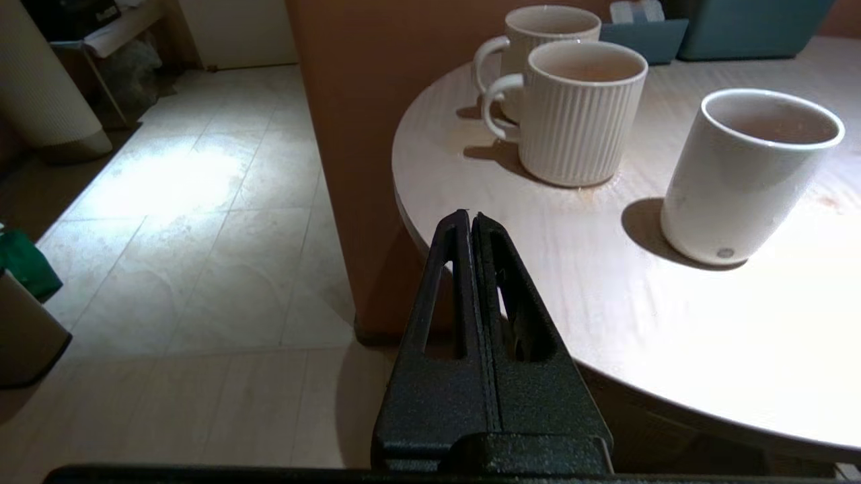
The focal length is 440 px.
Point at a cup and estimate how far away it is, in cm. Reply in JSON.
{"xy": [746, 175], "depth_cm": 25.7}
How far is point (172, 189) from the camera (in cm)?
165.1
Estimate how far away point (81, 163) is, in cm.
179.2
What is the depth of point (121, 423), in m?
1.008
